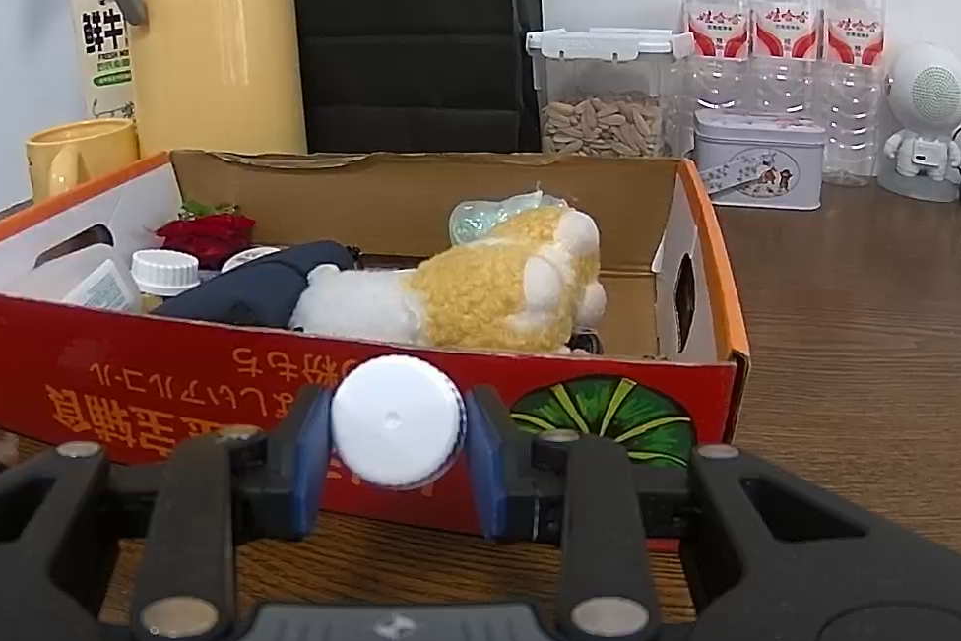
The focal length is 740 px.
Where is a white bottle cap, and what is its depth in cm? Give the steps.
Pixel: (394, 410)
Edges: (397, 354), (397, 487)
Size in pixels = 487 - 354 = 133 px
True size ≈ 2.5 cm
Depth = focal length * true size / size in pixels = 740 * 2.5 / 133 = 13.9 cm
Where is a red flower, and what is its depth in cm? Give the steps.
Pixel: (213, 235)
Edges: (169, 249), (251, 235)
Size in pixels = sqrt((251 - 169)^2 + (249 - 235)^2) = 83 px
True size ≈ 5.2 cm
Depth = focal length * true size / size in pixels = 740 * 5.2 / 83 = 46.4 cm
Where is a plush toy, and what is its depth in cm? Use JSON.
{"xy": [514, 289], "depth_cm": 24.2}
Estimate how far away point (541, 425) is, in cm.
19.6
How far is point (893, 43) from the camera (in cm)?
54.9
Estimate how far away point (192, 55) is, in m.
0.526
